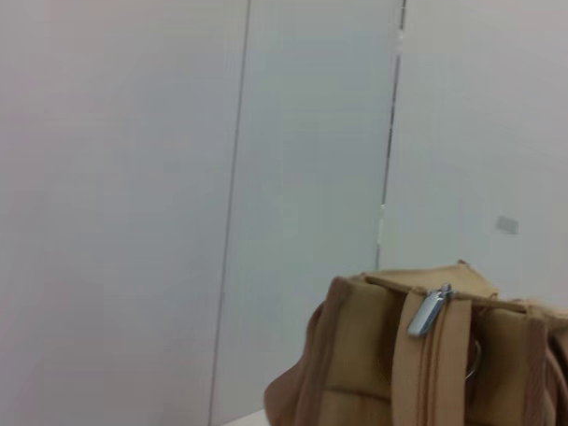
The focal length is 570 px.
Pixel <403, 93> lies at roughly 98cm from the camera.
Pixel <469, 125> lies at roughly 93cm from the camera.
Pixel <129, 102> lies at roughly 52cm from the camera.
Pixel <266, 217> lies at roughly 71cm from the camera.
Pixel <143, 95> lies at roughly 53cm from the camera.
Pixel <3, 140> lies at roughly 42cm from the camera.
The photo places pixel <90, 255> at a depth of 49cm.
In the real scene, pixel <403, 93> and pixel <90, 255> are separated by 66cm, point to point.
